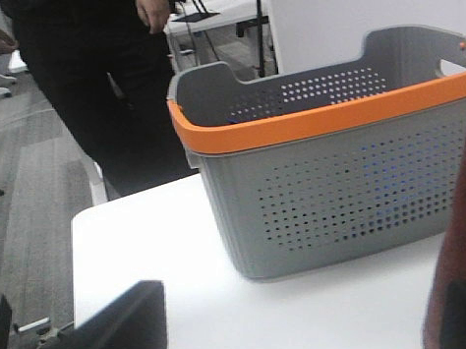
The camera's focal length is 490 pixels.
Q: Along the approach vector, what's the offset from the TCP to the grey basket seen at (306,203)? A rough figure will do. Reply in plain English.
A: Depth-wise, along the approach, the grey basket seen at (306,203) lies in front of the fingers by 12 in.
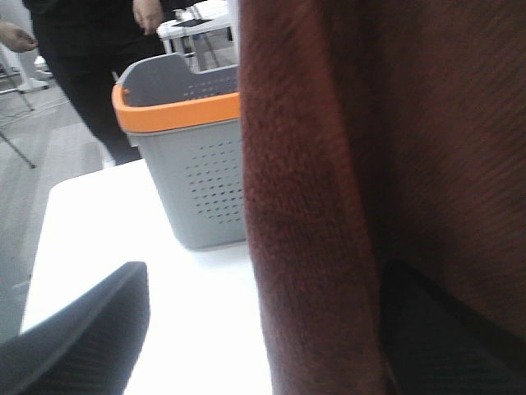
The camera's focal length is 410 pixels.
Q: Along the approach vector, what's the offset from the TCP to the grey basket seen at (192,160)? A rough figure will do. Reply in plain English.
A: Depth-wise, along the approach, the grey basket seen at (192,160) lies in front of the fingers by 9 in.
